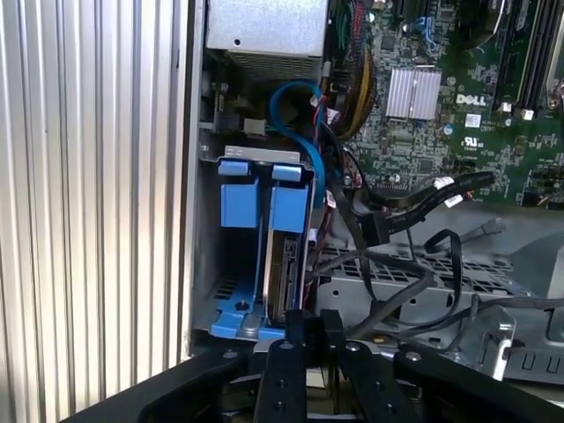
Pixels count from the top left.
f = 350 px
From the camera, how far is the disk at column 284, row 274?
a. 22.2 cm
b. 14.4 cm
a.
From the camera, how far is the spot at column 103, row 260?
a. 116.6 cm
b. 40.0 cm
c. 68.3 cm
b.
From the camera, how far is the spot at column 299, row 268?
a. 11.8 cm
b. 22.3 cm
b.
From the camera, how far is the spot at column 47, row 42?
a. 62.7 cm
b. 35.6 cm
b.
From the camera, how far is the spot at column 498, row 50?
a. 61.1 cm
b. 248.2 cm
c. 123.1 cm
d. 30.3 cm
d.
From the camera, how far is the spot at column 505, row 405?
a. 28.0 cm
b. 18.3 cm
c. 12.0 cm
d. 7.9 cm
d.
